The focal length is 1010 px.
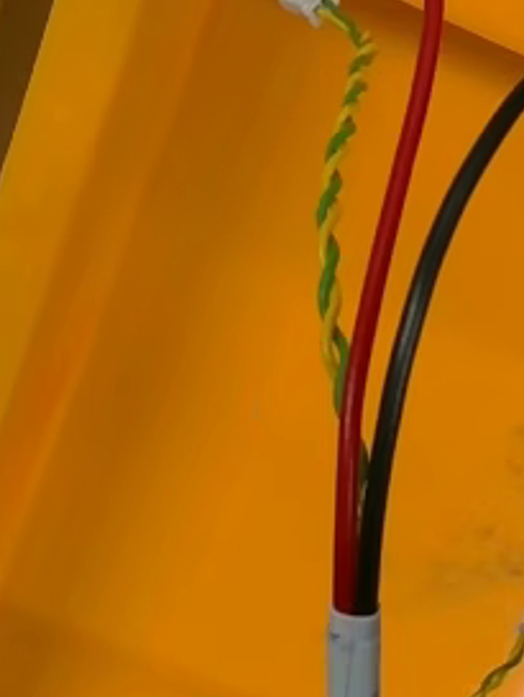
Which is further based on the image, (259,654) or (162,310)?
(259,654)

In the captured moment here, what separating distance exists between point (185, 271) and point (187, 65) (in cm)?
5.8

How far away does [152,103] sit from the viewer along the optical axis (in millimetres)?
257

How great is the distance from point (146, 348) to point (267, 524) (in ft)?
0.219

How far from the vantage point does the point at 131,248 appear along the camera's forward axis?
28.5 centimetres

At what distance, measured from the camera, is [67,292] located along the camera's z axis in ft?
0.832

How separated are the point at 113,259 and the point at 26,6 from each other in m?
0.071

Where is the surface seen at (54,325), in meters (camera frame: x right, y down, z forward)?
(-0.051, -0.006, 0.259)

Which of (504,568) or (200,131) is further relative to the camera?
(504,568)

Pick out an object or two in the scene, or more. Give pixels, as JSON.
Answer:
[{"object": "yellow-green twisted wire", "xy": [333, 182]}, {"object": "black wire", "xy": [438, 243]}, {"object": "red wire", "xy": [397, 202]}]

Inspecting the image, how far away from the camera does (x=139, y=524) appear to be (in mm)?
322

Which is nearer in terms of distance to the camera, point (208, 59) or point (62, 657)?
point (208, 59)

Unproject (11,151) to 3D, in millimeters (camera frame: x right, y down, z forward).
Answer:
(-51, -41, 211)

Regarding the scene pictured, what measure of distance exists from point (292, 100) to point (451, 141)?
0.142 feet

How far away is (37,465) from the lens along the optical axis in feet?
1.033

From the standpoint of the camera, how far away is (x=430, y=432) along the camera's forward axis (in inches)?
11.65

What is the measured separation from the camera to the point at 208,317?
291mm

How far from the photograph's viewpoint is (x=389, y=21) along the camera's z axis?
24.9 centimetres
